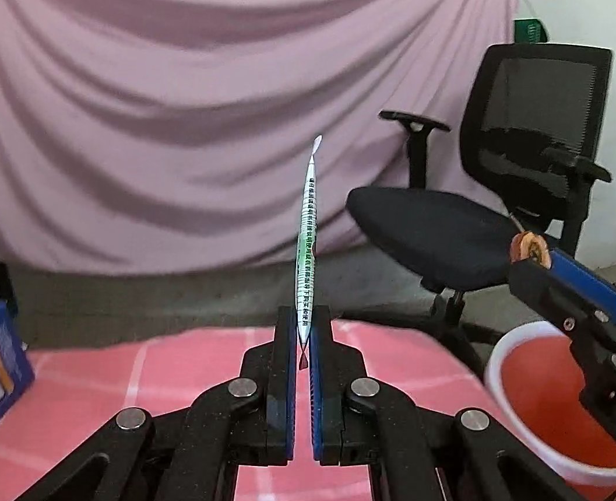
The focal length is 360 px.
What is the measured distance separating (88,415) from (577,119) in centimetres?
98.9

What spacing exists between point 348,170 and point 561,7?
1.334 metres

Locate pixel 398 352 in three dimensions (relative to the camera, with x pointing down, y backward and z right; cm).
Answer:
(10.5, -34.9, 9.2)

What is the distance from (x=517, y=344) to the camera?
1.294ft

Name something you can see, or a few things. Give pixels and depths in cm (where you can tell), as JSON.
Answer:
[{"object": "thin empty sachet wrapper", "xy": [306, 252]}, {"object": "pink checked tablecloth", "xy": [191, 375], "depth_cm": 29.0}, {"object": "pink sheet", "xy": [208, 95], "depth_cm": 85.8}, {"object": "black office chair", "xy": [503, 190], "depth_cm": 90.3}]

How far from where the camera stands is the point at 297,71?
0.897m

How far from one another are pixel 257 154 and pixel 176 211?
0.276m

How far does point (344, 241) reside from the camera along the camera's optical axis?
1110 millimetres

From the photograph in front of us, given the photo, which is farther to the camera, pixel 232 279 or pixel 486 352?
pixel 232 279

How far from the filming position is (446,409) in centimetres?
27.0

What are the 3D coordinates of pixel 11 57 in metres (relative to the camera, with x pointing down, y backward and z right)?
(-0.519, -0.623, -0.824)

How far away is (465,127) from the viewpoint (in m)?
0.936

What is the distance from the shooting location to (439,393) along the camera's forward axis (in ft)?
0.961

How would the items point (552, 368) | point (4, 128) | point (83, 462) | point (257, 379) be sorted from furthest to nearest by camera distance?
point (4, 128) > point (552, 368) > point (257, 379) > point (83, 462)

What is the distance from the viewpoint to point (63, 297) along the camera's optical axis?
3.374ft

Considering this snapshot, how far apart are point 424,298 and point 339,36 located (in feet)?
3.306

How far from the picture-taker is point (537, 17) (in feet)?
3.354

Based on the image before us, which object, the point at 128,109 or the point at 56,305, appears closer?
the point at 128,109
